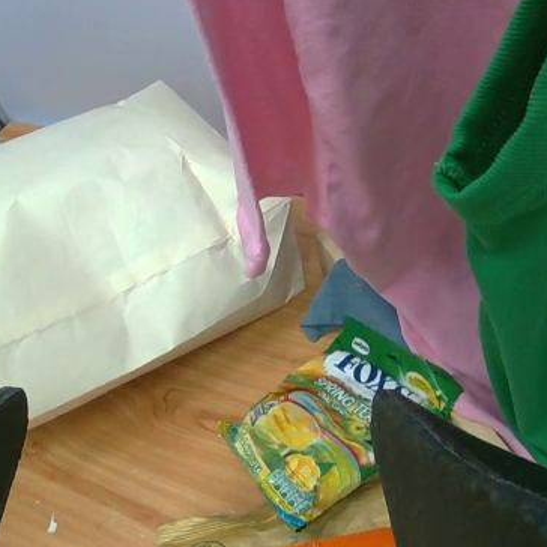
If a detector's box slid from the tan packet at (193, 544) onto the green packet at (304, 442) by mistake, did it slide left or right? right
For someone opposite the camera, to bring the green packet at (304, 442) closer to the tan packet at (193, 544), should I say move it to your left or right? right
